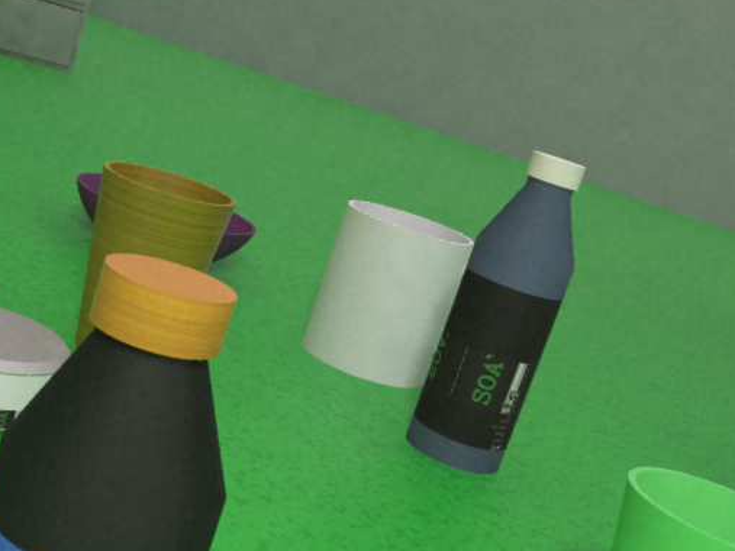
> At what distance from the camera does the bottle @ (103, 487) appear?
A. 248mm
B. 116mm
A. 248mm
> How far from the camera would you say the spot at pixel (332, 126) is?
A. 1313mm
B. 5886mm
C. 12462mm
D. 2780mm
D. 2780mm
> depth of the spot at pixel (55, 32)
A. 991mm
B. 2051mm
B. 2051mm
> how far between the spot at pixel (151, 437) and the bottle @ (103, 487)
A. 14mm
B. 31mm
A. 14mm
> Depth check: which is nearer the camera, the spot at pixel (557, 342) or the spot at pixel (699, 515)?
A. the spot at pixel (557, 342)
B. the spot at pixel (699, 515)
B. the spot at pixel (699, 515)
> How much further away from here is the spot at pixel (696, 418) than the spot at pixel (192, 355)?
A. 781mm
B. 1923mm
C. 1225mm
A. 781mm
> Along the viewing direction, how far away is the spot at pixel (151, 437)?
A. 253mm
B. 135mm
A. 253mm
> Estimate the distance that separates the spot at pixel (55, 32) and the spot at pixel (332, 126).
A. 444mm
B. 859mm
C. 1659mm
D. 230mm
B. 859mm
